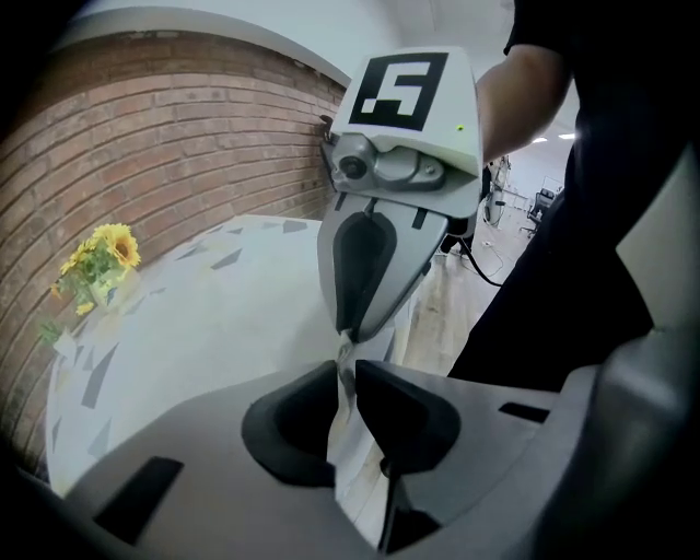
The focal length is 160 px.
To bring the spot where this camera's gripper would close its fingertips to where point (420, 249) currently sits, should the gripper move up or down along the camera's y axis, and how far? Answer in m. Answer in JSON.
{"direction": "up", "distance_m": 0.071}

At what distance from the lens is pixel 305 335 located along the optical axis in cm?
15.8

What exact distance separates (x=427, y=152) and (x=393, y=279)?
0.076 meters

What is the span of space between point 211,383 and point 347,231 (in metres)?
0.184

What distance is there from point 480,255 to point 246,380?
8.111 feet

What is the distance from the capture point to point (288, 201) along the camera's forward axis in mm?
729

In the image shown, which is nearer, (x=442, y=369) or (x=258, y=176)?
(x=258, y=176)

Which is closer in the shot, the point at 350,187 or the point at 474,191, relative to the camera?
the point at 474,191

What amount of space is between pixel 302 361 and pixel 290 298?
0.284 feet

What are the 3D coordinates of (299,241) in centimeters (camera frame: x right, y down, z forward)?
(-9.9, -8.2, 32.8)

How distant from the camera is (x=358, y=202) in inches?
4.50

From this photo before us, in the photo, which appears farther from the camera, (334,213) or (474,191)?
(334,213)

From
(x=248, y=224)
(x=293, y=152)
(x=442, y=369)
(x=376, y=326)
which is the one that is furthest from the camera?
(x=442, y=369)

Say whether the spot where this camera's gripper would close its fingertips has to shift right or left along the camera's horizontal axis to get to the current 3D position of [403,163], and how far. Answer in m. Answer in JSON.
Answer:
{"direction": "right", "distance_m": 0.024}

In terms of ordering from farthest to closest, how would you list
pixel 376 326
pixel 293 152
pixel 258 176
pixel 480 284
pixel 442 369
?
pixel 480 284 > pixel 442 369 > pixel 293 152 > pixel 258 176 > pixel 376 326

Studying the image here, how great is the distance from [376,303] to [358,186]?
0.081 meters

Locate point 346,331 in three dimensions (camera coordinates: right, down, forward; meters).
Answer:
(-0.001, 0.038, 0.118)

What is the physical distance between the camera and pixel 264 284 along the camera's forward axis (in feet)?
0.723

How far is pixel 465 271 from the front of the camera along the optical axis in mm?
1528

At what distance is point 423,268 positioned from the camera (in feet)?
0.296

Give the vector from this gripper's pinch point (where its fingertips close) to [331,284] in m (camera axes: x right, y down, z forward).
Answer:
(-0.019, -0.050, 0.015)

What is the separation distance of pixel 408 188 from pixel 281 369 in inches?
6.63

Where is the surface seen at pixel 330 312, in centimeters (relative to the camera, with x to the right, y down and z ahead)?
(-1.2, 2.4, 12.6)

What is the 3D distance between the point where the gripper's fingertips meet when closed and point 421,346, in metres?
1.014

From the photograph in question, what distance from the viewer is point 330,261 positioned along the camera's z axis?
0.126 meters

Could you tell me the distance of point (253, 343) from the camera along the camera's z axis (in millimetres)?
149

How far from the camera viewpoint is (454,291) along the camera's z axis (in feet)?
4.289
